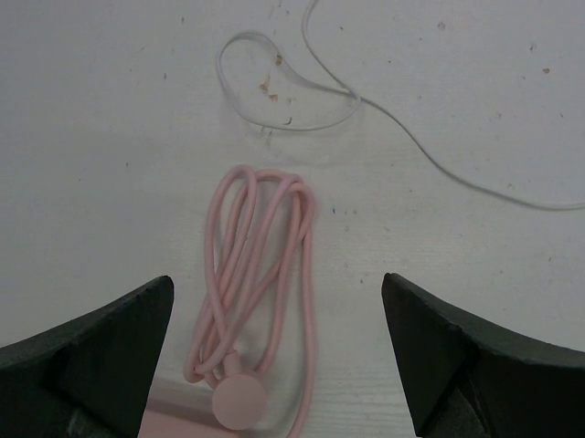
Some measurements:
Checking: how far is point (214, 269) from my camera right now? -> Measured from the camera, point (214, 269) is 26.7 cm away.
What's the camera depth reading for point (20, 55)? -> From where the picture was taken, point (20, 55) is about 32.9 cm away.
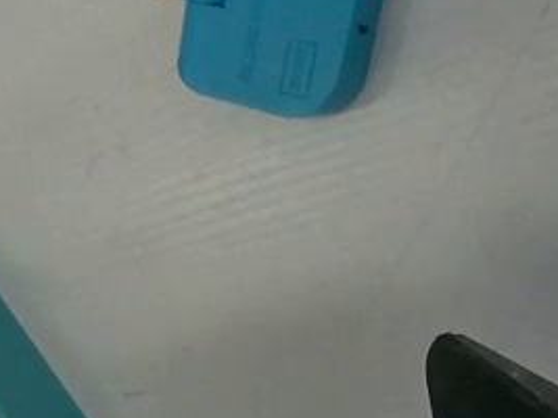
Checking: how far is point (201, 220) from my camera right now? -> Measured from the camera, point (201, 220) is 26.2 cm away.
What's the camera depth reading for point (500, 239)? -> From where the picture was taken, point (500, 239) is about 21.5 cm away.
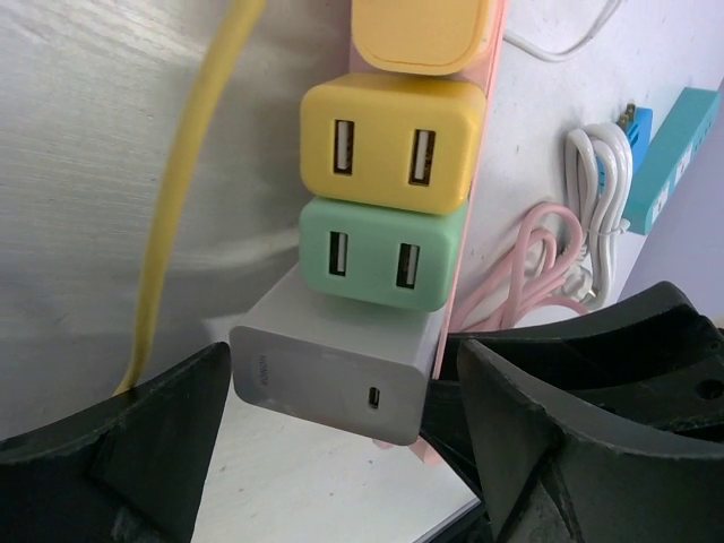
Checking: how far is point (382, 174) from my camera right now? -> Measured from the camera, point (382, 174) is 9.9 cm away.
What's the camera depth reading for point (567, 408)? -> From where the picture was taken, point (567, 408) is about 8.8 cm away.
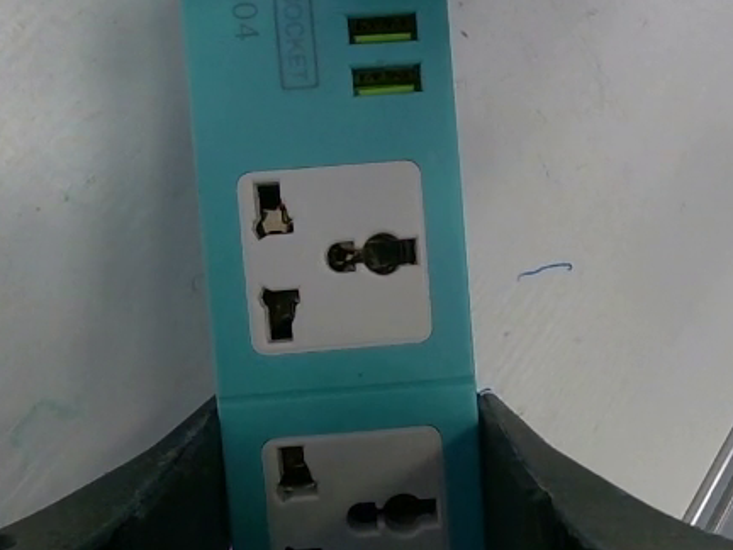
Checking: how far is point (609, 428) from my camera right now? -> Measured from the camera, point (609, 428) is 23.2 cm away.
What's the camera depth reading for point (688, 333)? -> From where the picture was taken, point (688, 333) is about 24.8 cm away.
